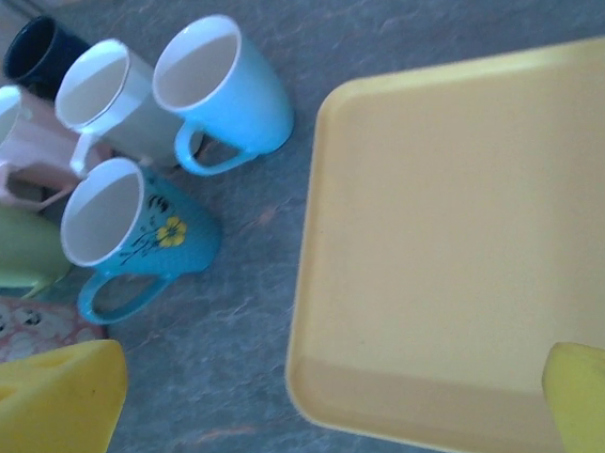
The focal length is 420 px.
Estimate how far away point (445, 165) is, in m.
0.313
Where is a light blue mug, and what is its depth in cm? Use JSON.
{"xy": [246, 118], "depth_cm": 32.7}
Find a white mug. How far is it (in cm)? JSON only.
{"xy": [118, 120], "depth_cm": 33.9}
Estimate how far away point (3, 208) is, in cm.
38.7
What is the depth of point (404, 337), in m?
0.284
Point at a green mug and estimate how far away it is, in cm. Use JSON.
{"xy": [27, 256], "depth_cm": 40.3}
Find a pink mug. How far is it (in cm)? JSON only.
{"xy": [32, 149], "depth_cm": 39.2}
